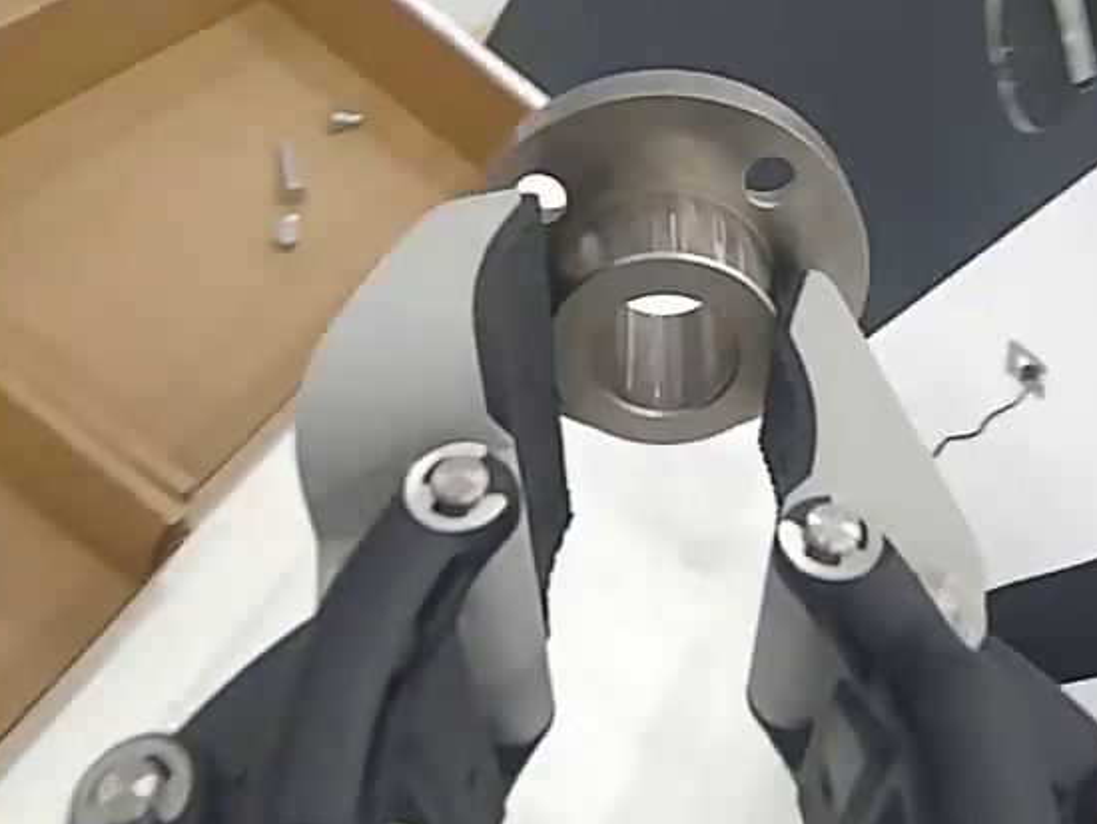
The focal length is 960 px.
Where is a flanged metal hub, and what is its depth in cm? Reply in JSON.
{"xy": [683, 238], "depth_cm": 12.8}
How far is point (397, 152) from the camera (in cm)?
59.7
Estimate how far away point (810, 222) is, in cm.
13.5
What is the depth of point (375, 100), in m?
0.611
